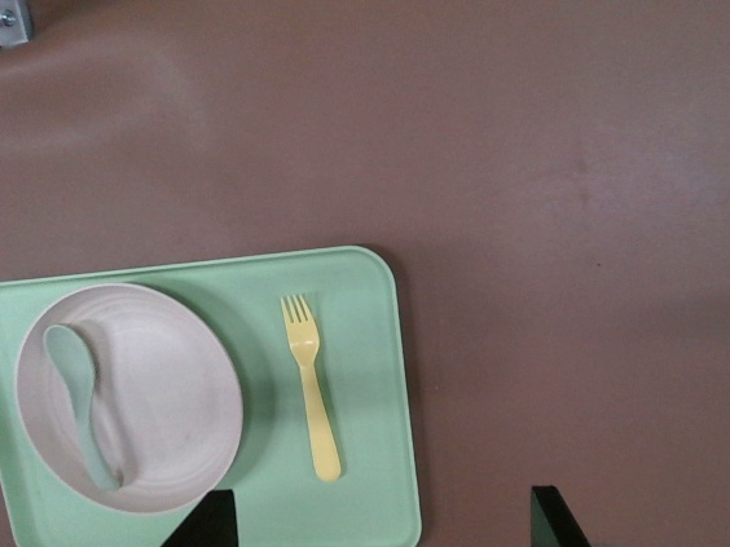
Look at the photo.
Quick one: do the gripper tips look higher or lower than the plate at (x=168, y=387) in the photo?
lower
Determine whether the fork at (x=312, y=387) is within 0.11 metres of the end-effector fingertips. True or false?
false
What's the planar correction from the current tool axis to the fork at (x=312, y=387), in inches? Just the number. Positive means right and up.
(-2.8, -1.2)
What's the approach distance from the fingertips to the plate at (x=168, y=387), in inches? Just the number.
10.2
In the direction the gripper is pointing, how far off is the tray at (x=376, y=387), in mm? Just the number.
241
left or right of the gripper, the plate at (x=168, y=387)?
left
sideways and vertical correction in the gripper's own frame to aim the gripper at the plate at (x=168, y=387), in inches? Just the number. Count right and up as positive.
(-7.8, -1.3)
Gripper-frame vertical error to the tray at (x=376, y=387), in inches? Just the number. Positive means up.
-1.1
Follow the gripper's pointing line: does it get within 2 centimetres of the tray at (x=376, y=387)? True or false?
false
